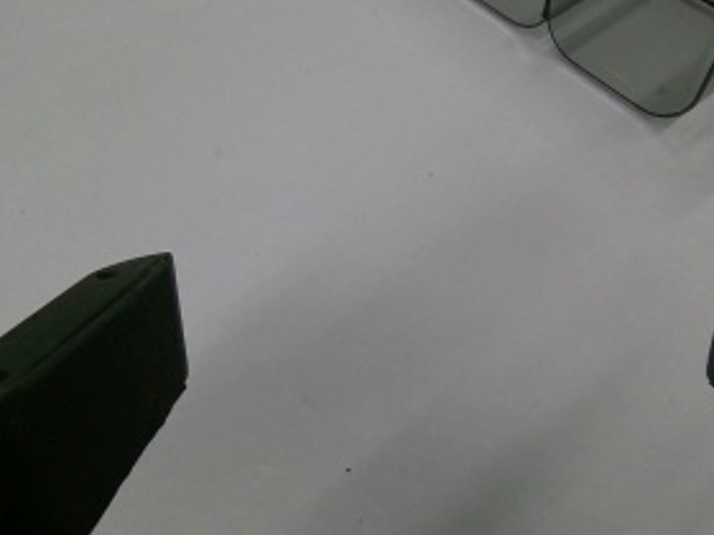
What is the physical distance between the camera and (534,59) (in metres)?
0.195

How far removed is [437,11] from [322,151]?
0.079m

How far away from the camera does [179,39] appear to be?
228 mm

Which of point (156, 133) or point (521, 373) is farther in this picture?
point (156, 133)

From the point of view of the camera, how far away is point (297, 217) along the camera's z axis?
0.177m

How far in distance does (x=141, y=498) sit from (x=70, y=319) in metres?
0.088

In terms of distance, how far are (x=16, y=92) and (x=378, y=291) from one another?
0.169 metres

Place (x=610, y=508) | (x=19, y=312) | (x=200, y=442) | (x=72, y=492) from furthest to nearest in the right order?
(x=19, y=312)
(x=200, y=442)
(x=610, y=508)
(x=72, y=492)

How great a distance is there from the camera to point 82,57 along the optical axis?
23.0 centimetres

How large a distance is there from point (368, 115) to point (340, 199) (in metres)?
0.036

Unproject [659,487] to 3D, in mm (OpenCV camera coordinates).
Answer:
(71, 52, 123)

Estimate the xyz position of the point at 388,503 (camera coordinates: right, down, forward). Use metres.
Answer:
(0.008, 0.056, 0.132)

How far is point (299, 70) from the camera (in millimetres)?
209

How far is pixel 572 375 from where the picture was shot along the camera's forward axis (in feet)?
0.456

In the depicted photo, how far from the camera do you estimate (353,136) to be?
190mm

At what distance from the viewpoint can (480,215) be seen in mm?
167

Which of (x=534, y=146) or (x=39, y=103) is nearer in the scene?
(x=534, y=146)

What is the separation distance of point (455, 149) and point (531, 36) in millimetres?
60

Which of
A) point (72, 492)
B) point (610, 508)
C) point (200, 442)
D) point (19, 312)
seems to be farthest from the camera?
point (19, 312)

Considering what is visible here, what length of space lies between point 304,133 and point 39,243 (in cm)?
9.2

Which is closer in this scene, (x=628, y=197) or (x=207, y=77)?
(x=628, y=197)

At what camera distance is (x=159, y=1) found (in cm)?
24.2

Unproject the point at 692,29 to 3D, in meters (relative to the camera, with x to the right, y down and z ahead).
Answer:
(0.091, -0.065, 0.142)
